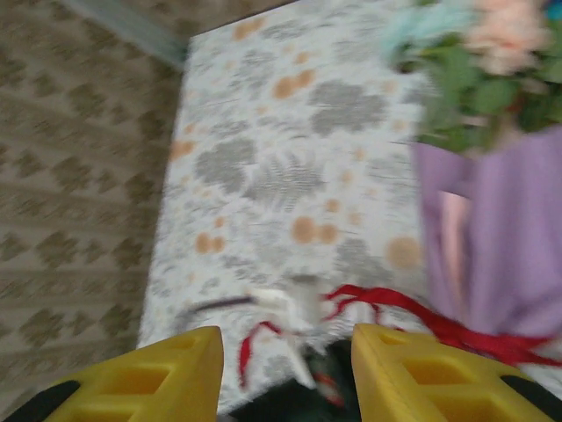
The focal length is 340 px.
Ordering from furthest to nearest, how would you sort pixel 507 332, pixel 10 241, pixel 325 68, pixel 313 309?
pixel 10 241 > pixel 325 68 > pixel 507 332 > pixel 313 309

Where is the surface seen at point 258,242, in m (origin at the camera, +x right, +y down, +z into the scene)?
(-0.040, 0.050, 0.549)

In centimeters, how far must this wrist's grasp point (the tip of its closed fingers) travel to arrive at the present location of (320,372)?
16.4

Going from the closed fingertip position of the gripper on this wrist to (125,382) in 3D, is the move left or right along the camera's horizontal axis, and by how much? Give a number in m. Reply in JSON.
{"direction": "left", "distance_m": 0.033}

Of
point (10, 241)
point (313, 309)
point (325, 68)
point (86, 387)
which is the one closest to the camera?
point (86, 387)

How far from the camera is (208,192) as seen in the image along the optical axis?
0.637m

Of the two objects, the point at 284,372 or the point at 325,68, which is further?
the point at 325,68

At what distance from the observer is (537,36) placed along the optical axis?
1.021 ft

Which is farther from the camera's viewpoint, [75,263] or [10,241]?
[75,263]

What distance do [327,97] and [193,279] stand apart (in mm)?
391

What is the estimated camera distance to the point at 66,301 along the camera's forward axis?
642mm

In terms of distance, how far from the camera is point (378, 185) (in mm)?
444

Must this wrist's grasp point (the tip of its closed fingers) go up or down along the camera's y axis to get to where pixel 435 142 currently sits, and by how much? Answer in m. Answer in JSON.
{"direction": "up", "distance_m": 0.113}

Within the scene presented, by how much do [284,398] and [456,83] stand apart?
0.356 metres

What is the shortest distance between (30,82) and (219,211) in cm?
38.6

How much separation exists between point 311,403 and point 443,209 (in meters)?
0.219

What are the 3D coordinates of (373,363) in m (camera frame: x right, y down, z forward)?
(0.019, 0.033, 0.073)

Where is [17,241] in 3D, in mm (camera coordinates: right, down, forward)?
(-452, 52, 575)

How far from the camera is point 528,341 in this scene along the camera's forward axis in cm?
29.2

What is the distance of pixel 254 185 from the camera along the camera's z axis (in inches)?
22.49

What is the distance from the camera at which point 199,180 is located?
0.656m

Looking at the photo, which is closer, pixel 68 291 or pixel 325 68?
pixel 325 68

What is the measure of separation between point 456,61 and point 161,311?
0.635 metres

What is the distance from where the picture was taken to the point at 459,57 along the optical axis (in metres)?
0.369

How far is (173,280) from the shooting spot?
0.659m

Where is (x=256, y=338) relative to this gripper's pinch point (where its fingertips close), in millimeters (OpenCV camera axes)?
(-42, 159, 431)

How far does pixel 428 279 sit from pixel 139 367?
12.97 inches
